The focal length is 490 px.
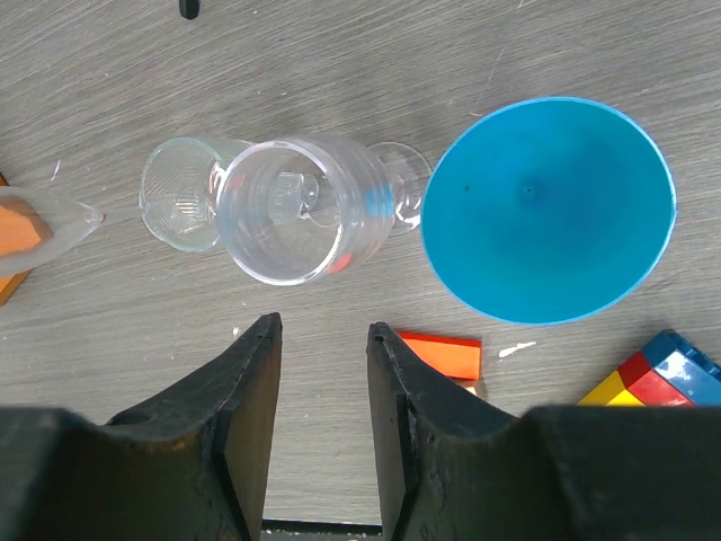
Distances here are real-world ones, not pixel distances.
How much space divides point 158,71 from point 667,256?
0.403 metres

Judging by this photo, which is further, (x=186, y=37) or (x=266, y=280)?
(x=186, y=37)

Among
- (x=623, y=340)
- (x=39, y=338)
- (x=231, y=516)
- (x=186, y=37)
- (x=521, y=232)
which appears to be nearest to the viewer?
(x=231, y=516)

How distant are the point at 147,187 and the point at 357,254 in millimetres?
157

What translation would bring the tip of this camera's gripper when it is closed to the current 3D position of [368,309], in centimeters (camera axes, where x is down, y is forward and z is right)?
(1.3, 23.6, 1.8)

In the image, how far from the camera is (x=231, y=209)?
8.01 inches

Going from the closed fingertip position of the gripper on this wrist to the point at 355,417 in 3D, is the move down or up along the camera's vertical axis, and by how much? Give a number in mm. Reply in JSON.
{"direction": "down", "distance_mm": 106}

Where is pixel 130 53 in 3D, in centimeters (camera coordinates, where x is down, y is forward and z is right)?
(-18.5, 40.2, -19.6)

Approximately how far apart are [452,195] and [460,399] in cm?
15.3

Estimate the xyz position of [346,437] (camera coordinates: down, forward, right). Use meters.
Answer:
(0.143, 0.417, -0.013)

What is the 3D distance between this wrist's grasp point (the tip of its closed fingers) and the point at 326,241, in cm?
6.1

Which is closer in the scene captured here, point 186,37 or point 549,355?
point 549,355

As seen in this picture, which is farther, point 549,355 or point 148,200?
point 549,355

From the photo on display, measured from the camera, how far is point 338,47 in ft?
1.145

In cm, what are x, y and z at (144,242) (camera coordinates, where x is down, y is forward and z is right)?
(-2.6, 44.0, -20.0)

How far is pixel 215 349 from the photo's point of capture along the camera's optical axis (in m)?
0.440

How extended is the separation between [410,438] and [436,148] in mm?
298

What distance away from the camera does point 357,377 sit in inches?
15.80

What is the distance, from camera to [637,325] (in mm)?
329

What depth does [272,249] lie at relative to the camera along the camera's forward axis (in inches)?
8.24

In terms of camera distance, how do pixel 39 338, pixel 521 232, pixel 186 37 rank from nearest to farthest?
pixel 521 232 → pixel 186 37 → pixel 39 338

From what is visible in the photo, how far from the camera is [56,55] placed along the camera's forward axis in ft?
1.396

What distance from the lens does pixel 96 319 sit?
0.479 metres

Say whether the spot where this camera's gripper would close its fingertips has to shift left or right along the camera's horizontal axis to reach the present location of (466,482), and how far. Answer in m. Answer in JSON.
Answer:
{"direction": "right", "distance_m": 0.023}

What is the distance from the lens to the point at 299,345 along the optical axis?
1.351 feet

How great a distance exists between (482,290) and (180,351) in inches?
13.38

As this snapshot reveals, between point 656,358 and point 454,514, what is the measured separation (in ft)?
1.000
